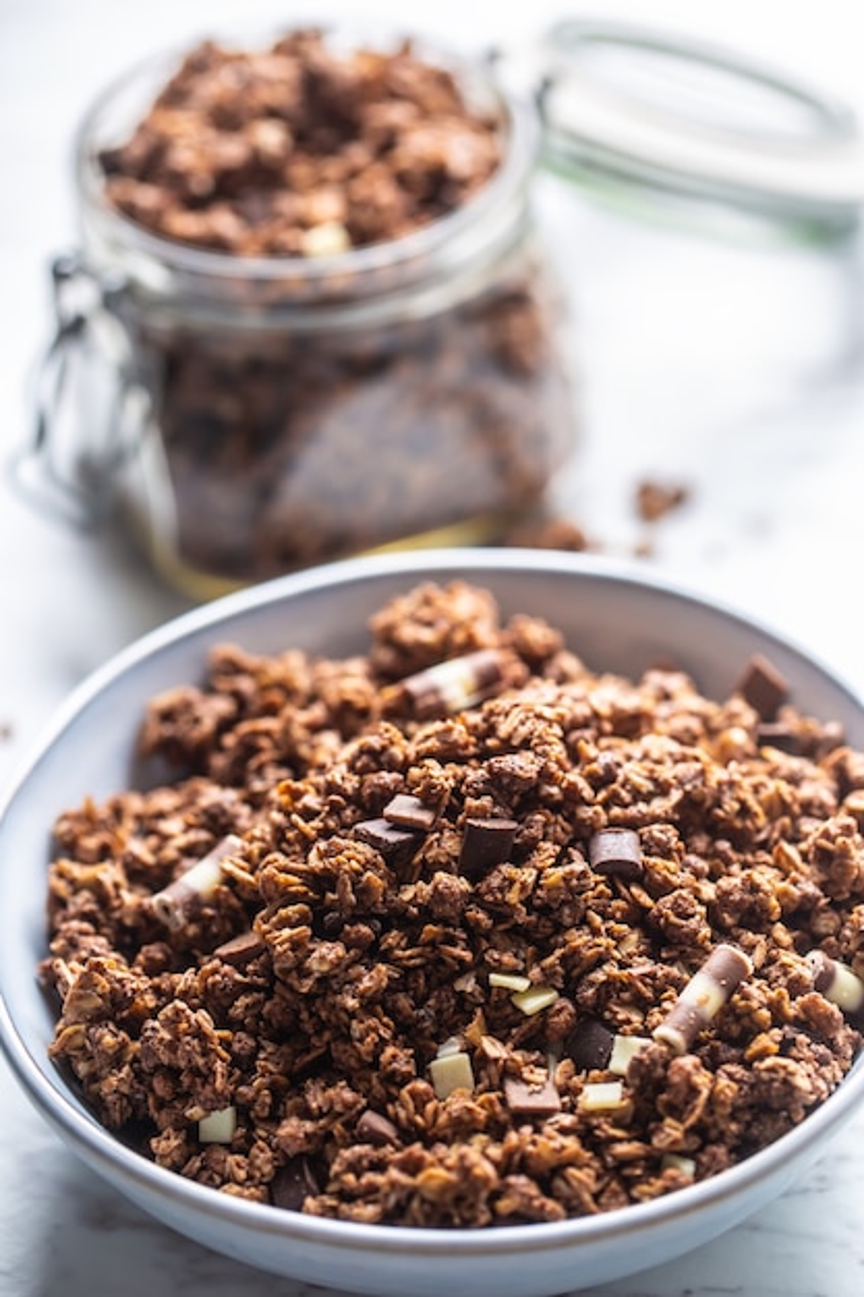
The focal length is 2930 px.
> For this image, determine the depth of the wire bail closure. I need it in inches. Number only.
25.5
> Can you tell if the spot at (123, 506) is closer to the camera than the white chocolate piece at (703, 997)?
no
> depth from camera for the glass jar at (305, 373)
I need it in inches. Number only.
24.4
